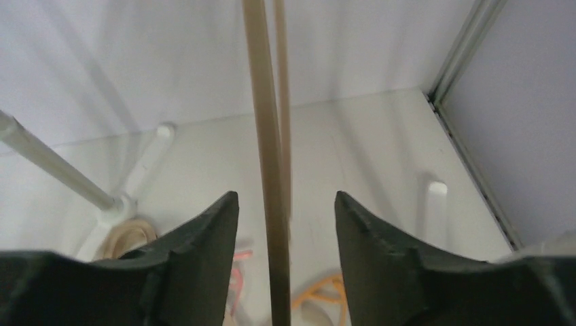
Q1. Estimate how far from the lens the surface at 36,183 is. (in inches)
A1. 21.7 in.

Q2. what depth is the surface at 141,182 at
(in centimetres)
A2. 53.0 cm.

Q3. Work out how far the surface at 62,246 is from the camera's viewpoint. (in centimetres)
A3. 48.5 cm.

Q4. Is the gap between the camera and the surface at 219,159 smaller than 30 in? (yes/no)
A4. Yes.

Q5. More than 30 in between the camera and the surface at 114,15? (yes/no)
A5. No.

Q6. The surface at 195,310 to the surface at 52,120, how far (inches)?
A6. 24.8 in.

